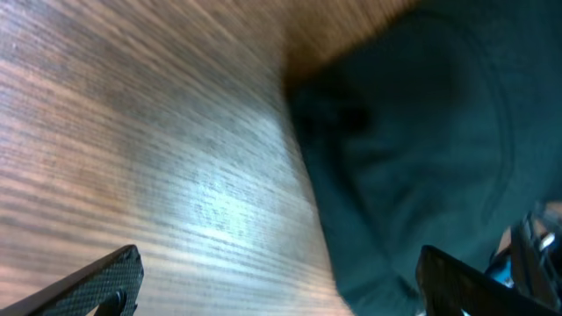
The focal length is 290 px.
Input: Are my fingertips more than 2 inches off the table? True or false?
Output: False.
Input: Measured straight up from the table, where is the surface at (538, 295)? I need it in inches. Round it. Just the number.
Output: 3
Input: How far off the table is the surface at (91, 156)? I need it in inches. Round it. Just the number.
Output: 0
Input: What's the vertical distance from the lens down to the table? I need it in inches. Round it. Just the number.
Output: 3
